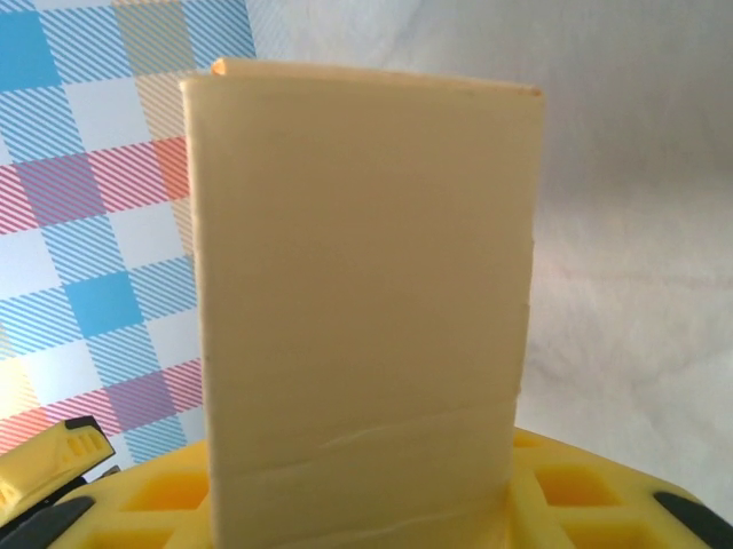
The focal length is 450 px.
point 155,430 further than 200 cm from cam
no
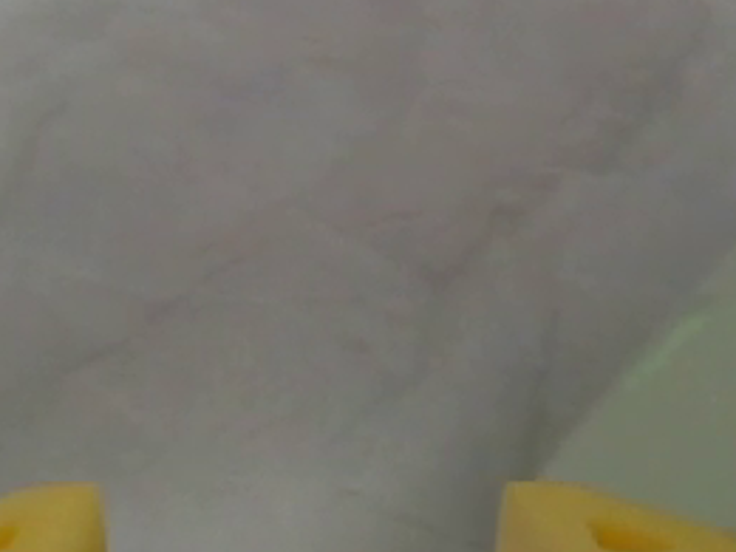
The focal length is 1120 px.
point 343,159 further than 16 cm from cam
yes
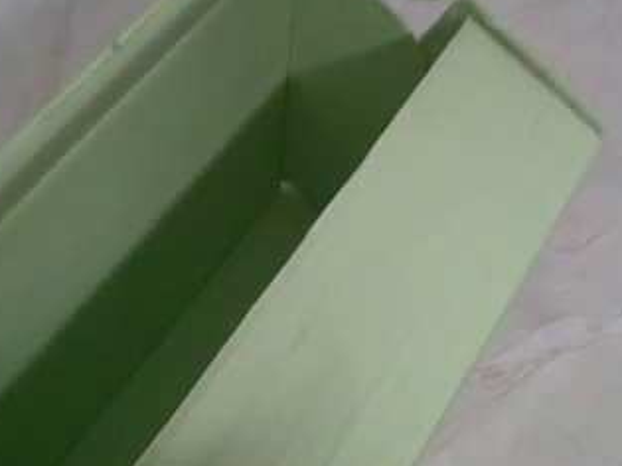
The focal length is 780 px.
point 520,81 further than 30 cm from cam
no
